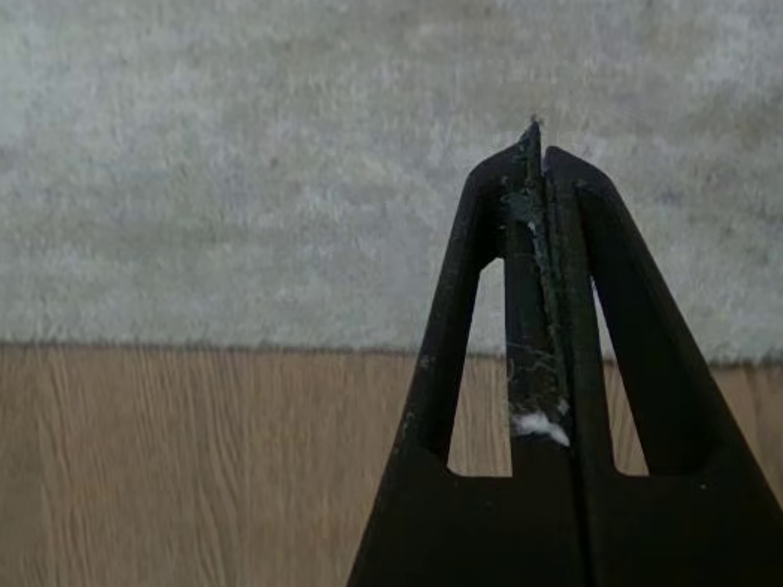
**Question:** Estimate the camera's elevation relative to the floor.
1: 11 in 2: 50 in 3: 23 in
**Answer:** 3

